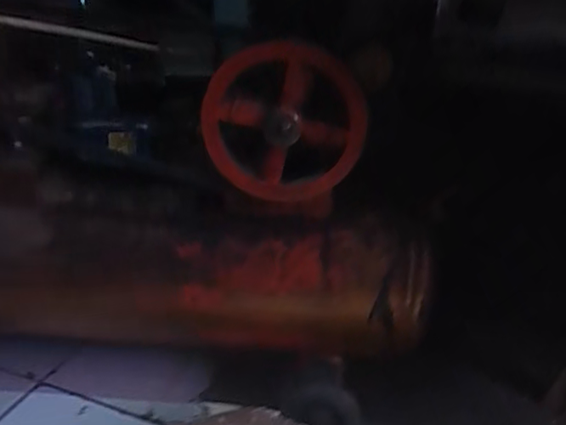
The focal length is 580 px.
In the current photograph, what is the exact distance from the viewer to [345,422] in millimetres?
658

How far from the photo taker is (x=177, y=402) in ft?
2.415

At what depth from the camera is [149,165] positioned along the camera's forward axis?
0.591m

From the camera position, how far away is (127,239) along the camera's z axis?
0.598m

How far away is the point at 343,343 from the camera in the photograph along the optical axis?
660mm

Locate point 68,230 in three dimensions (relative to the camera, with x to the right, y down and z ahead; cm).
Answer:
(-22.1, 1.9, 59.9)

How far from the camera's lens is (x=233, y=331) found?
66.2 cm

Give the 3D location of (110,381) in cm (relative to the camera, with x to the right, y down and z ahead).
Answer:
(-22.0, 21.6, 74.4)

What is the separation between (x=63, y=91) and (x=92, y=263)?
0.603 ft

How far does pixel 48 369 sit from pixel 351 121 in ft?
1.716

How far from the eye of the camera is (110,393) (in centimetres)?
74.6

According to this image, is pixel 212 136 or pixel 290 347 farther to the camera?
pixel 290 347

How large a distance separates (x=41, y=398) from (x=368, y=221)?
468 mm

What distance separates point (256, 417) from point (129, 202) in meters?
0.264

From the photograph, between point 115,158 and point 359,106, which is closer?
point 359,106

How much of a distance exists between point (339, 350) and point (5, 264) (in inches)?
14.86

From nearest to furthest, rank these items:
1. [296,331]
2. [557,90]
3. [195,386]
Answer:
1. [296,331]
2. [195,386]
3. [557,90]

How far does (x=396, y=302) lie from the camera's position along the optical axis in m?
0.607

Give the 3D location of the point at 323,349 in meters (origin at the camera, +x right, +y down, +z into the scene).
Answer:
(0.046, 0.158, 0.668)

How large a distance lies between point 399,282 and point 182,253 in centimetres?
22.4

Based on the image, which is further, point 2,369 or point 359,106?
point 2,369

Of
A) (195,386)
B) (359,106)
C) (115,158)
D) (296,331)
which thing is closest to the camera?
(359,106)

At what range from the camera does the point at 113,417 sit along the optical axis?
2.321ft
